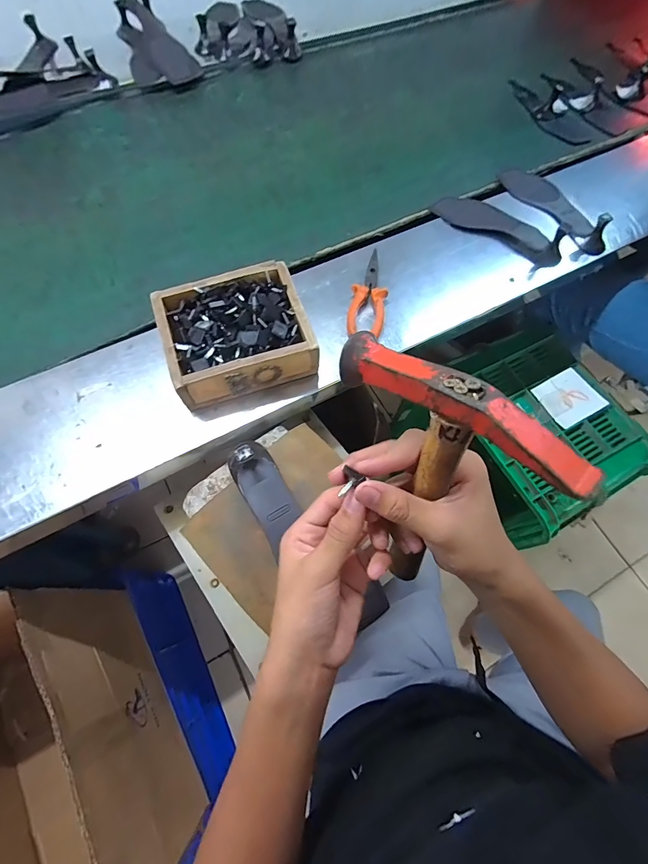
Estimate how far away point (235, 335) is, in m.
0.470
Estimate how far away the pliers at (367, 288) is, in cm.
56.6
